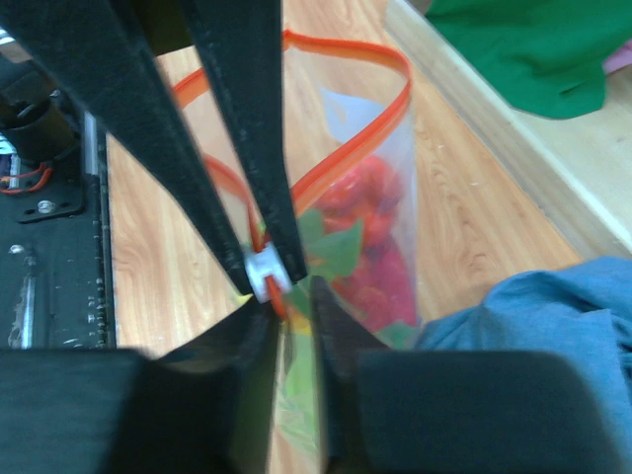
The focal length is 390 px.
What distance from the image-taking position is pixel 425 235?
418 mm

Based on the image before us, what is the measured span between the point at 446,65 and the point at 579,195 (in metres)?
0.230

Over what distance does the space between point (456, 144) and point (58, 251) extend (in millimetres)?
471

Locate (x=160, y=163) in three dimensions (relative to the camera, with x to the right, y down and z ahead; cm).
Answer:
(-3.2, -1.5, 7.9)

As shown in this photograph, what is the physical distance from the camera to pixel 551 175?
1.340 ft

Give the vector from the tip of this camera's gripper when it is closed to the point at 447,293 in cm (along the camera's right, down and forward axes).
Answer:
(14.2, 4.0, 23.7)

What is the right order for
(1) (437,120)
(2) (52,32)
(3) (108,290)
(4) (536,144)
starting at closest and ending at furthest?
1. (2) (52,32)
2. (3) (108,290)
3. (4) (536,144)
4. (1) (437,120)

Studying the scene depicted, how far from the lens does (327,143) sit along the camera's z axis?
474 mm

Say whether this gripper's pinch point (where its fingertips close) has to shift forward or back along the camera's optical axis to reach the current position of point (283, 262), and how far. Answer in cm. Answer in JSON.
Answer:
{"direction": "back", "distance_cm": 4.2}

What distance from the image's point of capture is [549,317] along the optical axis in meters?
0.246

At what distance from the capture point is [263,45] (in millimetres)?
72

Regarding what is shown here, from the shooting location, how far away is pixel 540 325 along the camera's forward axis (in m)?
0.245

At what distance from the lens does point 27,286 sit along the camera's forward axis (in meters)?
0.368

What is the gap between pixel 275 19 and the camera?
7.0 centimetres

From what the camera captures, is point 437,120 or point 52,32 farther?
point 437,120

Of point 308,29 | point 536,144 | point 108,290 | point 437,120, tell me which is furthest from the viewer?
point 308,29

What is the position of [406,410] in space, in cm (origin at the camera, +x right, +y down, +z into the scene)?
(0.7, 1.4, 3.0)

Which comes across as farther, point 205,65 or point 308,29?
point 308,29

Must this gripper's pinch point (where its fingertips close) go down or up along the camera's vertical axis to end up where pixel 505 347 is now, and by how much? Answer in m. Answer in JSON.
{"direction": "down", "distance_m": 0.058}

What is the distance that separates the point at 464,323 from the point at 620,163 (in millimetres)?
331

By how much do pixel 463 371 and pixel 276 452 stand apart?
329 mm

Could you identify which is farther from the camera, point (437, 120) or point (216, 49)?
point (437, 120)

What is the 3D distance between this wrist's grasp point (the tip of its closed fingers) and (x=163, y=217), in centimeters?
31.1

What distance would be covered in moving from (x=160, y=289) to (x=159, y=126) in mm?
333

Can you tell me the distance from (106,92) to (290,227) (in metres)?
0.051

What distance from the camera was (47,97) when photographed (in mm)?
381

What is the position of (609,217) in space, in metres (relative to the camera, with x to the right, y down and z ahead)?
(0.293, -0.017, 0.375)
